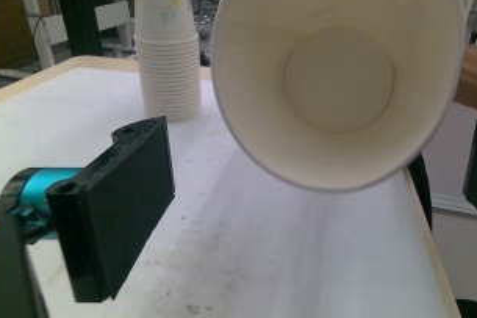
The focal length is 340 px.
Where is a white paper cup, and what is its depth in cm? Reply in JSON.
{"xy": [164, 24], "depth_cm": 36.9}
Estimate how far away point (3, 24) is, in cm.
197.5
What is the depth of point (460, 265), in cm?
107.6
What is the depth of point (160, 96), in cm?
40.4
